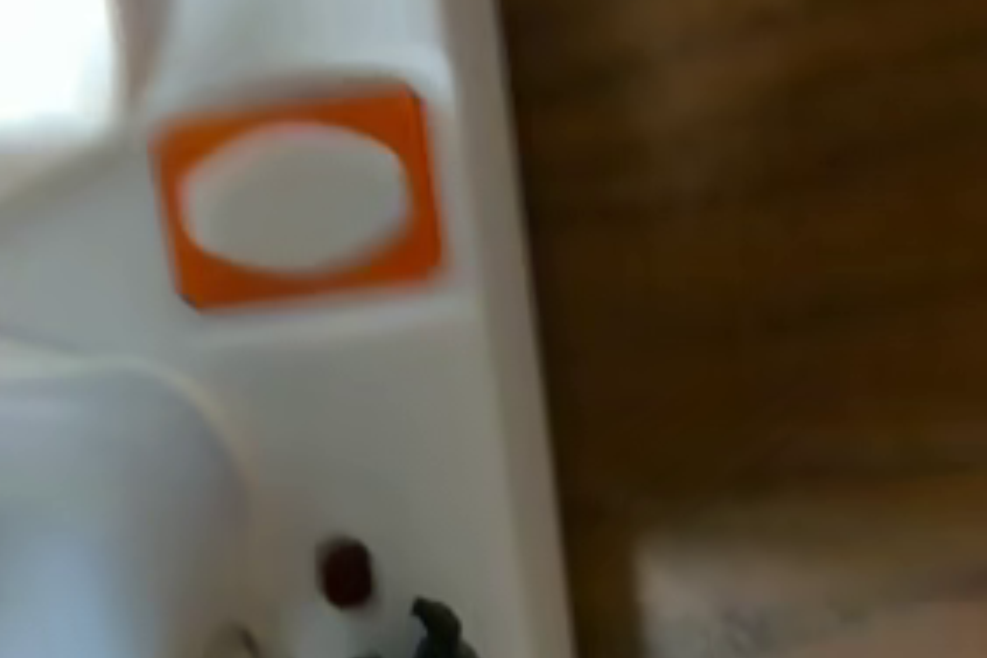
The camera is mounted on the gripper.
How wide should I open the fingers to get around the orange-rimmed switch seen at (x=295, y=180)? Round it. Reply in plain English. Just about 0.02 m.
